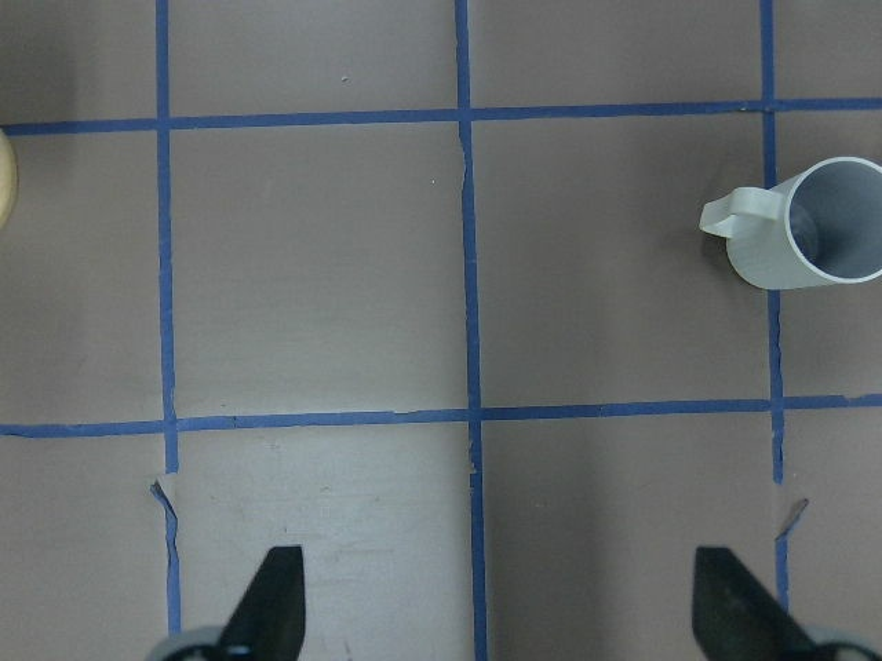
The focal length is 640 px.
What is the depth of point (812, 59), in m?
0.511
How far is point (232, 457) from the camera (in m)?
0.505
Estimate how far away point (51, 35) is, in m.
0.508
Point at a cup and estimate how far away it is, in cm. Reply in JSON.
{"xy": [806, 233], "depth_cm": 50.1}
